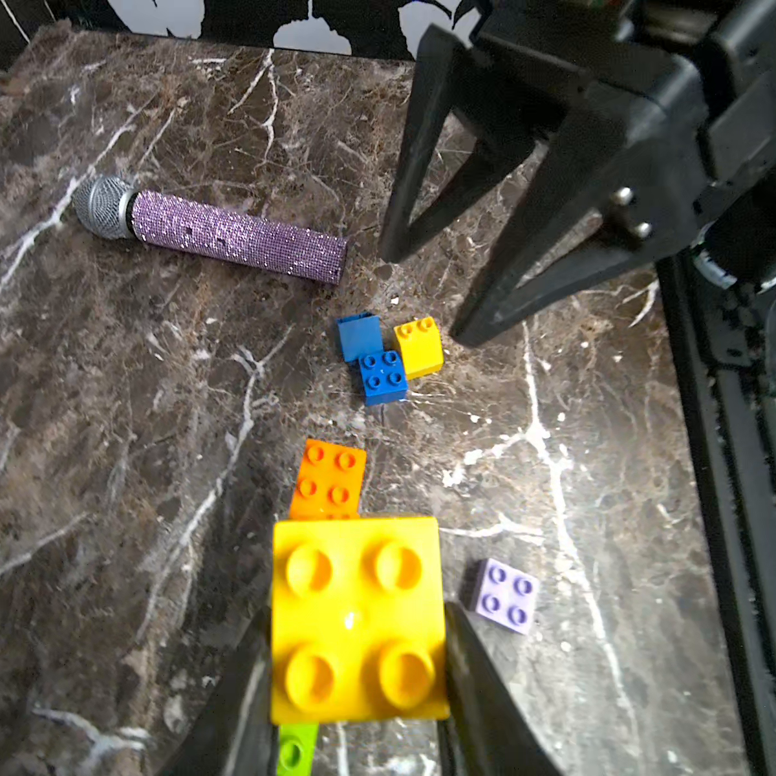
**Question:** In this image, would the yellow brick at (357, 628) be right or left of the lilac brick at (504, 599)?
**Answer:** left

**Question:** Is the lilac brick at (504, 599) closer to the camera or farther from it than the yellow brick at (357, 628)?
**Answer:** farther

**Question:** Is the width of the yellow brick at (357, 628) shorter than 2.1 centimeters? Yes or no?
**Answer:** no

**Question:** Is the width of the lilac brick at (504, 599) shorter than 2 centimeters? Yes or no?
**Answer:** no

